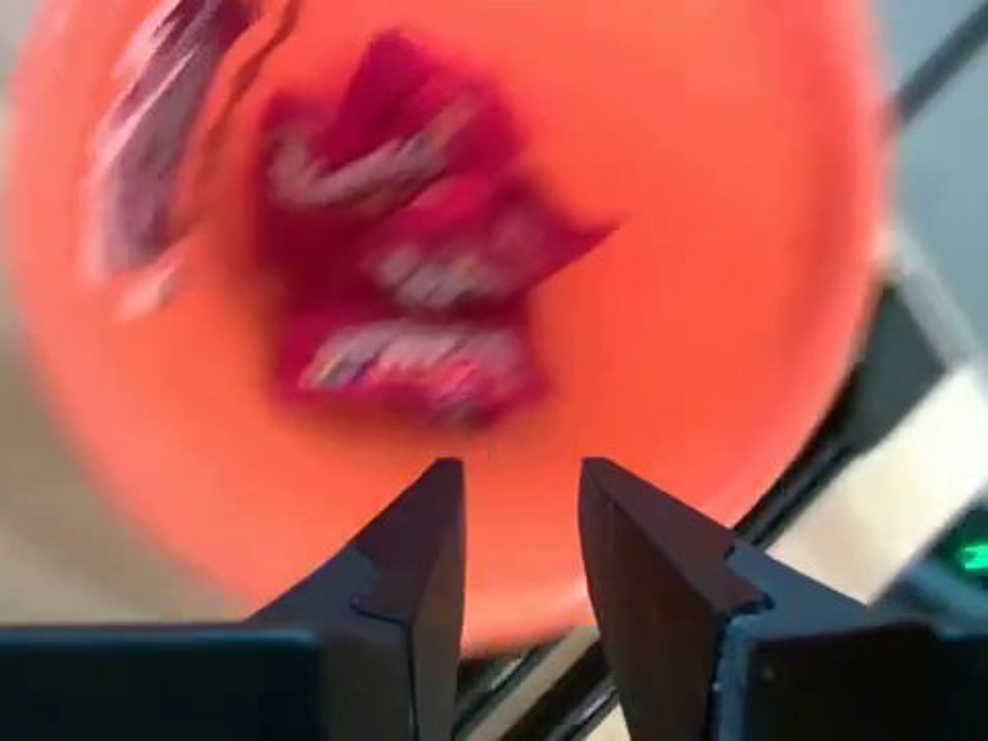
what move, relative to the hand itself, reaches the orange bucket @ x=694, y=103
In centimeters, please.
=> The move is 4.7 cm to the right, 6.0 cm up and 8.7 cm forward.
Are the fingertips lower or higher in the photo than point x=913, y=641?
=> In the photo, the fingertips appear higher than point x=913, y=641.
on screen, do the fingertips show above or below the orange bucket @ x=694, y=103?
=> The fingertips appear below the orange bucket @ x=694, y=103 in the photo.
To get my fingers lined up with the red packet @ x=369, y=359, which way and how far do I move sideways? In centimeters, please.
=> It's 3.8 cm to the left.
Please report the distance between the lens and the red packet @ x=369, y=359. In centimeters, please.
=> Approximately 18.0 cm.
